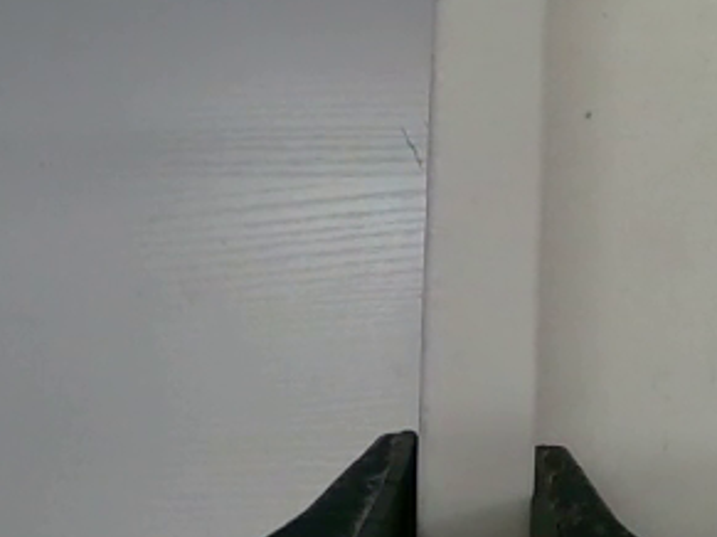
The range from the camera to the point at [555, 513] is 10.5 centimetres.
A straight line from the point at [257, 267] to the point at [272, 323] would be 2.4 centimetres long.
The point at [107, 43] is at a depth of 42.4 centimetres.
When the point at [631, 449] and the point at [198, 247] are compared by camera distance, the farther is the point at [198, 247].
The point at [257, 267] is at a depth of 40.7 centimetres.
From where the picture was taken, the point at [272, 323] is about 40.4 centimetres away.
The depth of the point at [703, 250] is 14.4 centimetres.
